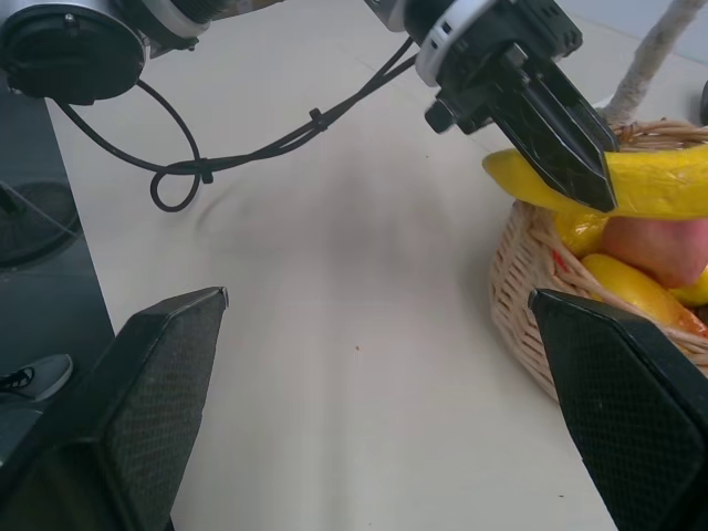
What is the distance between the camera and the point at 184,402? (Unit: cm) Answer in a sentence. The camera is 7.6 cm from the point at 184,402.
How far does the point at 106,261 sit from the point at 347,426? (Unit: cm) Tell me briefly. Best guess: 23.7 cm.
depth of the point at 544,276
(Unit: cm) Tell me briefly. Estimated at 24.2 cm.
Depth estimate for the point at 361,364, please. (Unit: cm) Answer in a sentence. The point at 361,364 sits about 29.5 cm away.
